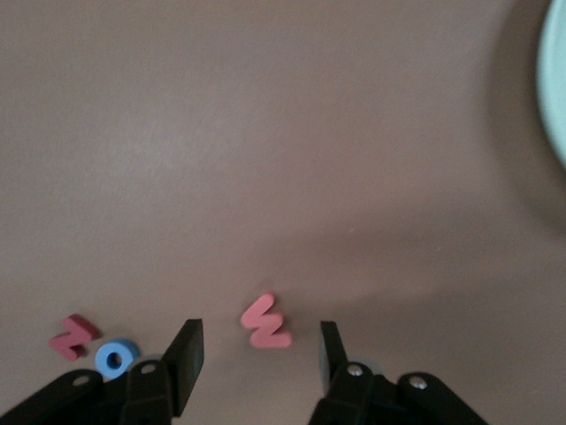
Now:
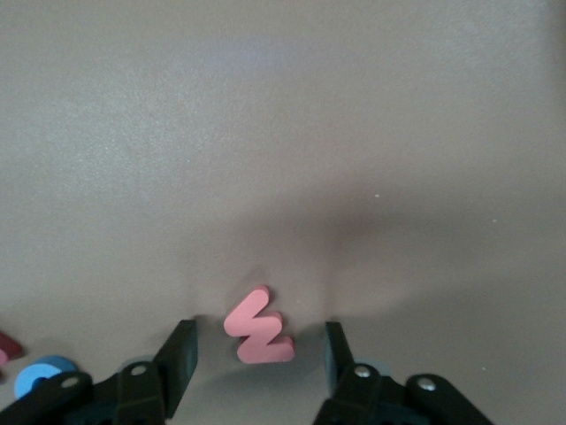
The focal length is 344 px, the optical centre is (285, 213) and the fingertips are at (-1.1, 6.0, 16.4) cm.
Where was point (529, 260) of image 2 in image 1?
[465, 279]
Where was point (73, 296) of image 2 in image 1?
[136, 296]
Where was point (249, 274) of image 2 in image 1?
[260, 284]
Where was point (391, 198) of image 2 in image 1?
[362, 231]
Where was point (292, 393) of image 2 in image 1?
[291, 371]
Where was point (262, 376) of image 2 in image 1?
[268, 358]
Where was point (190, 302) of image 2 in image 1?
[218, 302]
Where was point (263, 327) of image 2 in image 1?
[269, 322]
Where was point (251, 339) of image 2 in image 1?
[260, 330]
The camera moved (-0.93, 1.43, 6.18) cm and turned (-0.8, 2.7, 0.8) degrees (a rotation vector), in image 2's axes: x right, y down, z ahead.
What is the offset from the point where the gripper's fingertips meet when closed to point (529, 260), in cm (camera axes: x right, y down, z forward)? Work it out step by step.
In image 1: (465, 279)
Lens distortion: small
With the camera's turn undone = (465, 279) rotated by (0.8, -2.7, -0.8) degrees = (445, 270)
Disparity in x = 445 - 529 = -84 px
Pixels from centre = 445 - 285 = 160 px
Depth = (focal length · move right - pixels from centre · move ahead) / disparity = (344 · (-0.93) - 160 · 6.18) / (-84) = (-319.92 - 988.8) / (-84) = -1308.72 / (-84) = 15.6 cm
Right of the camera ≈ 11.2 cm
Down from the camera ≈ 2.2 cm
Offset = (right, down, depth) - fingertips = (11.2, 2.2, 15.6) - (-1.1, 6.0, 16.4) = (12.3, -3.8, -0.8) cm
Would the fingertips close on that exact spot? no
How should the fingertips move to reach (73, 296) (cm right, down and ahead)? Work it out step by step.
In image 1: (136, 296)
Lens distortion: small
With the camera's turn undone = (136, 296) rotated by (0.8, -2.7, -0.8) degrees = (118, 295)
Disparity in x = 118 - 73 = 45 px
Pixels from centre = 118 - 285 = -167 px
Depth = (focal length · move right - pixels from centre · move ahead) / disparity = (344 · (-0.93) - (-167) · 6.18) / 45 = (-319.92 - (-1032.06)) / 45 = 712.14 / 45 = 15.8 cm
Right of the camera = (x - centre x) · depth / focal length = (73 - 285) · 15.8 / 344 = -9.7 cm
Down from the camera = (y - centre y) · depth / focal length = (296 - 213) · 15.8 / 344 = 3.8 cm
Offset = (right, down, depth) - fingertips = (-9.7, 3.8, 15.8) - (-1.1, 6.0, 16.4) = (-8.6, -2.2, -0.6) cm
Would the fingertips close on that exact spot? no
